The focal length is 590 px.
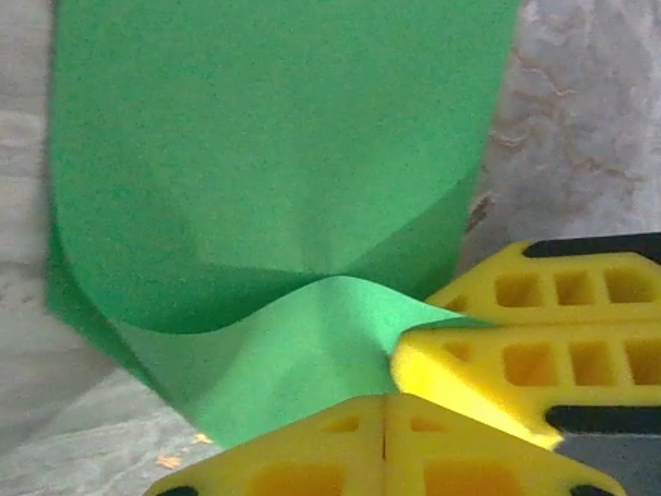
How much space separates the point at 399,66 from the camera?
116mm

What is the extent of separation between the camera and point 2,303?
3.24 inches

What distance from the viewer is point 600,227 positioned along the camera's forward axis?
0.667 ft

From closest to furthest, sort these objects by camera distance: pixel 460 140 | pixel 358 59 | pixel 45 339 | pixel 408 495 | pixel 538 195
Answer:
pixel 408 495
pixel 45 339
pixel 358 59
pixel 460 140
pixel 538 195

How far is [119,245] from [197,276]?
0.58 inches

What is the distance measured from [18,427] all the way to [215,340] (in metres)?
0.031

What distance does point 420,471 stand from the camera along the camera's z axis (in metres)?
0.069

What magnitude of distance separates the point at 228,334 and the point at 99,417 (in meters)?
0.023

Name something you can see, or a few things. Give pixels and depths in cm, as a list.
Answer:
- paper [276, 72]: 9.9 cm

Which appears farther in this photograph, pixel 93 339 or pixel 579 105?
pixel 579 105

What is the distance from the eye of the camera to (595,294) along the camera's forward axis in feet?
0.414

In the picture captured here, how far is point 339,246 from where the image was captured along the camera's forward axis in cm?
12.0

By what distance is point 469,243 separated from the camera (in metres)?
0.151

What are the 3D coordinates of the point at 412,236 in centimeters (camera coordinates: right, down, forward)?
(1.9, -0.3, 13.4)

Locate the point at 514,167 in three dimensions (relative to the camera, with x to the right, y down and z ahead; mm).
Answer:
(50, -22, 155)

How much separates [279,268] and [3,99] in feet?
0.174

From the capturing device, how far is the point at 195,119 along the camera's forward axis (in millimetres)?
92

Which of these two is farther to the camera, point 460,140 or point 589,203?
point 589,203
